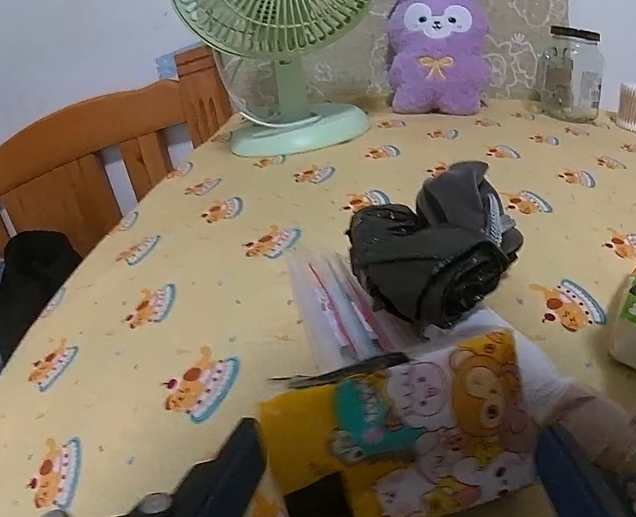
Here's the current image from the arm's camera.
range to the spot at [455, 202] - 17 centimeters
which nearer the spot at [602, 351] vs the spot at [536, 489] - the spot at [536, 489]
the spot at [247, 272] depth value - 24 centimeters
